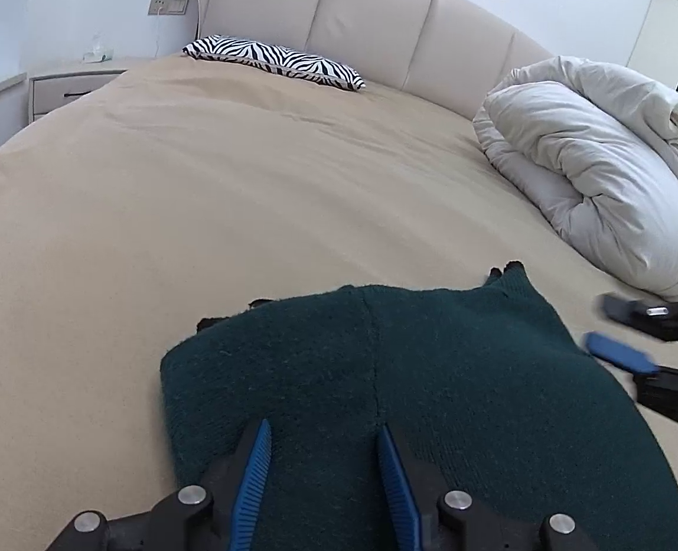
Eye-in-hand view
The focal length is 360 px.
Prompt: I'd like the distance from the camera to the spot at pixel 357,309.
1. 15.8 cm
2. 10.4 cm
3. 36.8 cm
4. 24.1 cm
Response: 1

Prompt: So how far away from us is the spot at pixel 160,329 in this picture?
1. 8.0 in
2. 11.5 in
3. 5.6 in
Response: 3

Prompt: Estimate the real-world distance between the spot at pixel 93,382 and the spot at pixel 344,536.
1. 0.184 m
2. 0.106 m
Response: 2

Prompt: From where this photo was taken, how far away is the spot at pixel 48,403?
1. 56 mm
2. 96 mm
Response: 2

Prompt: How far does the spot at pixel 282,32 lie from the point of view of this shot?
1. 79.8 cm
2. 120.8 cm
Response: 2

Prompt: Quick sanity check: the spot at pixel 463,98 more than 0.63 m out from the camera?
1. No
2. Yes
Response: 2

